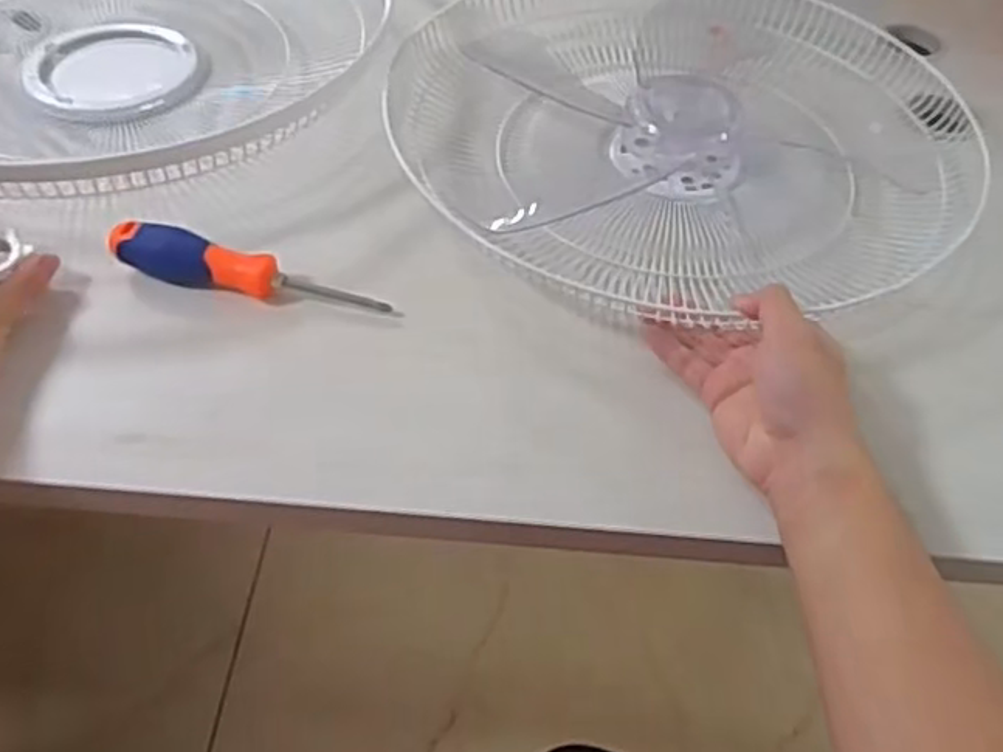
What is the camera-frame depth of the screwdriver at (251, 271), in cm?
60.5
